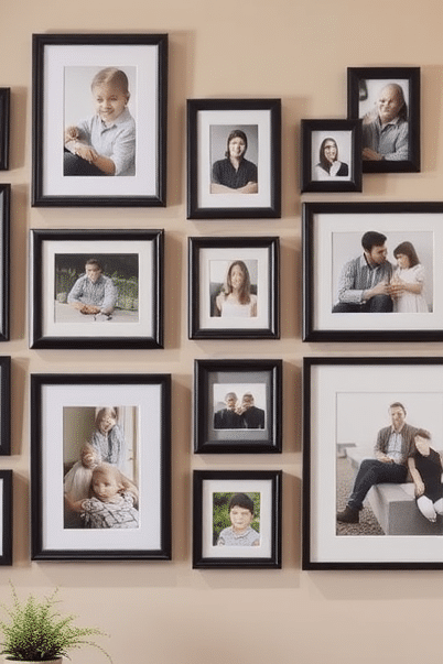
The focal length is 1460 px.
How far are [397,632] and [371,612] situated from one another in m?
0.08

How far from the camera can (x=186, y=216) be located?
3.53 m

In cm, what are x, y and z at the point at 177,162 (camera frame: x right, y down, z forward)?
(-10, -41, 354)

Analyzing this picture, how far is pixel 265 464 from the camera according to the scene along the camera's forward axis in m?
3.51

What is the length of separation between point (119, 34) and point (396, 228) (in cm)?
81

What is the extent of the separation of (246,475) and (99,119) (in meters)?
0.92

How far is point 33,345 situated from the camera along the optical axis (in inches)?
138

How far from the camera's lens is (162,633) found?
350 centimetres

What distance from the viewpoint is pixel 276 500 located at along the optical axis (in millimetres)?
3484

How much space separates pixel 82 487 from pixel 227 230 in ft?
2.34

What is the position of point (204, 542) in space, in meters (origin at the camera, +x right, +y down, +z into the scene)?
(-0.04, 0.51, 3.48)

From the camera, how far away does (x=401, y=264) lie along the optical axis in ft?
11.5

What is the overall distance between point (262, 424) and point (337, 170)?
636 millimetres

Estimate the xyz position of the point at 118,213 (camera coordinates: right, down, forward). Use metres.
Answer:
(-0.25, -0.29, 3.54)

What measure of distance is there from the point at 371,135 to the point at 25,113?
0.84 metres

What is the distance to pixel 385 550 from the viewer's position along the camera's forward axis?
347 centimetres

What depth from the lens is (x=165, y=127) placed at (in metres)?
3.54

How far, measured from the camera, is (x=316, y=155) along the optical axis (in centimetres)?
351
